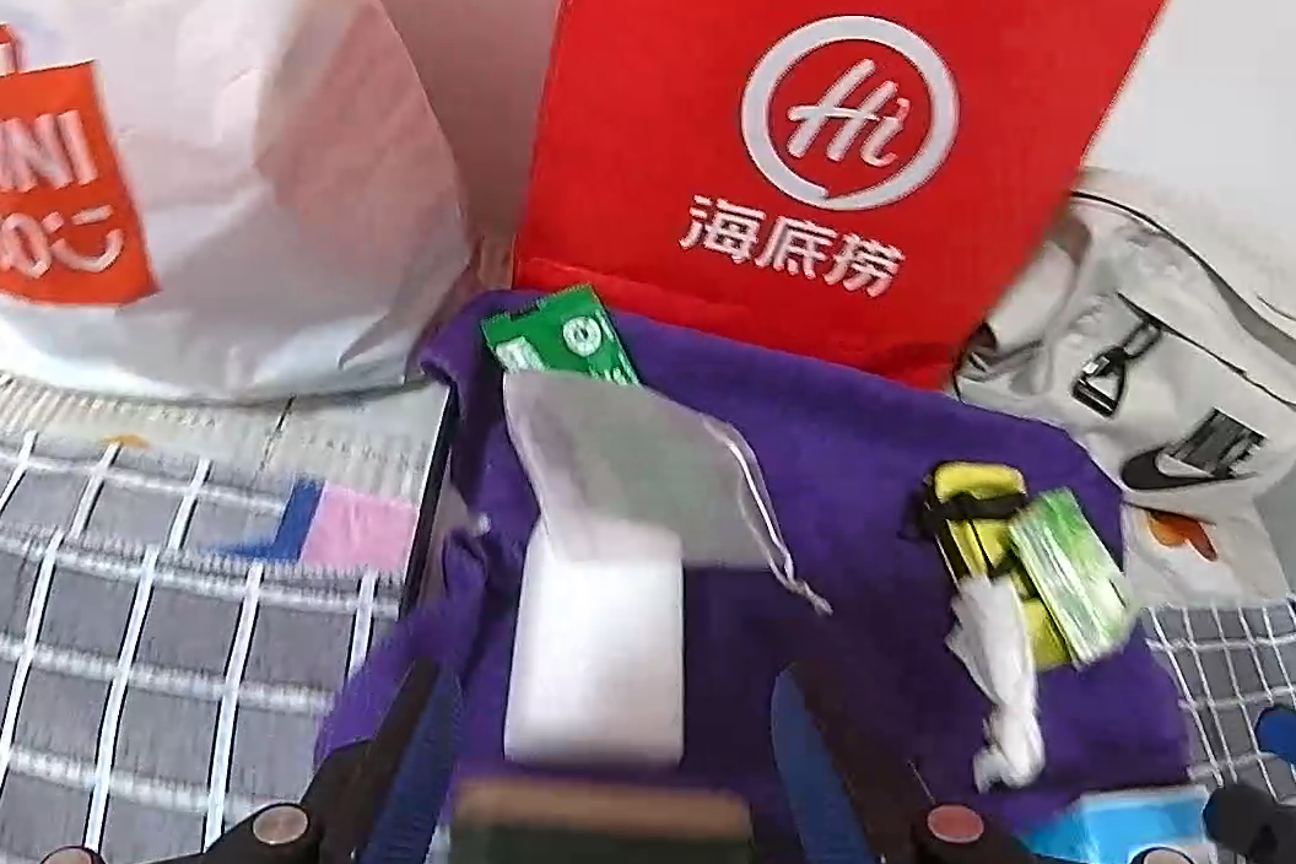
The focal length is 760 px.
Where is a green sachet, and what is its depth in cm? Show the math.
Position in the image: (562, 343)
Opposite edges: (510, 370), (615, 330)
Span in the image = √((615 − 510)² + (370 − 330)²) = 112 px
True span ≈ 4.9 cm
Depth = focal length × true span ÷ span in the image = 760 × 4.9 ÷ 112 = 33.3 cm
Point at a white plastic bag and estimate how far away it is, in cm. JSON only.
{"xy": [163, 66], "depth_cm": 14.7}
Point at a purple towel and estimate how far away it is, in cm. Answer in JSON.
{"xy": [826, 496], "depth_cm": 33.8}
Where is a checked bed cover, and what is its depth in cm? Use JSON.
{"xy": [53, 619], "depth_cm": 21.5}
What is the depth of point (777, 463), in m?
0.340
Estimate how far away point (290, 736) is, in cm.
22.1
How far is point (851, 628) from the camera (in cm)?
29.9
